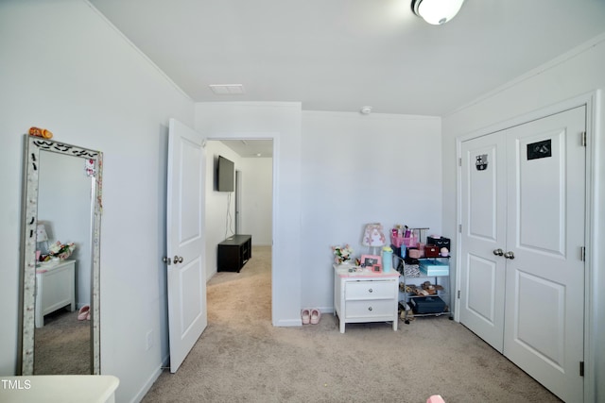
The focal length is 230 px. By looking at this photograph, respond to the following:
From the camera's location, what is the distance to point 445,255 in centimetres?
259

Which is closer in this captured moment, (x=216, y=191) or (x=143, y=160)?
(x=143, y=160)

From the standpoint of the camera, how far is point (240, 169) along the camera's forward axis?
245 inches

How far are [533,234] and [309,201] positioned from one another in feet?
6.60

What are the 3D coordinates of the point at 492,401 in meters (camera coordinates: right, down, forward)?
(1.31, 1.38, 1.56)

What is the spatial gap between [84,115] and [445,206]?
335cm

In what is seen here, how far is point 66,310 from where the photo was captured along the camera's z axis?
107 centimetres

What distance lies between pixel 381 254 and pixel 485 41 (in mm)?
2089

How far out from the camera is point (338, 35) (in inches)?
55.9

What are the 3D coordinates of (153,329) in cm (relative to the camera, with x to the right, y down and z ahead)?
(-115, 99, 174)

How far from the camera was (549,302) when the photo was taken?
1.68m

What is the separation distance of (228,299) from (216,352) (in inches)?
41.8

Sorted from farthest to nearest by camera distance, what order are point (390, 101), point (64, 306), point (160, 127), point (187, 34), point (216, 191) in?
point (216, 191) > point (390, 101) > point (160, 127) > point (187, 34) > point (64, 306)

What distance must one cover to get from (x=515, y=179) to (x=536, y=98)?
0.64m

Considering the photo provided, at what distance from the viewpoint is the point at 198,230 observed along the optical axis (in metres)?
2.24

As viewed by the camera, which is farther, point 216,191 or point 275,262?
point 216,191

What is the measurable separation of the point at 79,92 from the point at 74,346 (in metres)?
1.28

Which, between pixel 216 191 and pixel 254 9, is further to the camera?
pixel 216 191

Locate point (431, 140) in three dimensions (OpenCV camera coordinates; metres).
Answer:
(1.62, -0.77, 2.84)

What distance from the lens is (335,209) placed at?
2770 mm

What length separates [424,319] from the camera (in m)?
2.59

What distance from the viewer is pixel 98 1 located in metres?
1.19

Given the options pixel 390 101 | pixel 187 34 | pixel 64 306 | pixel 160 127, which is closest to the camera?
pixel 64 306
